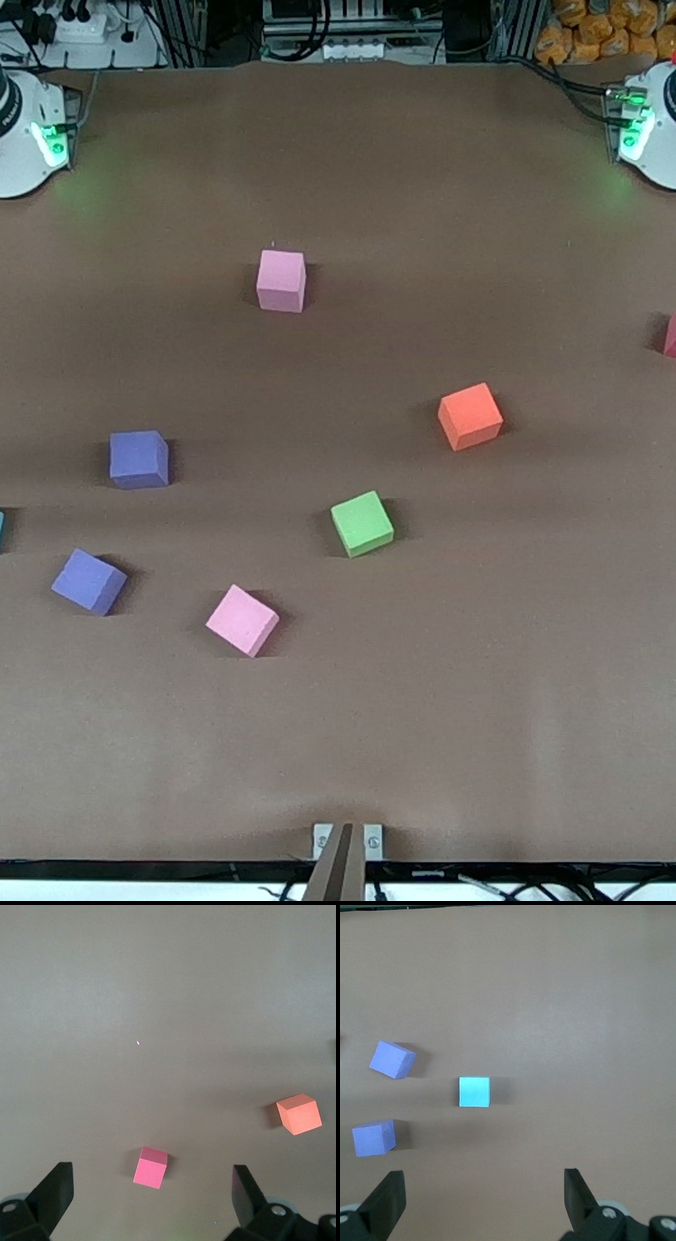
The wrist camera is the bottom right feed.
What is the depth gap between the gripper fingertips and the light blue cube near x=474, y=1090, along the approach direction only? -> Approx. 37.5 cm.
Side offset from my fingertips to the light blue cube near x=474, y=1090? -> Left 4.4 cm.
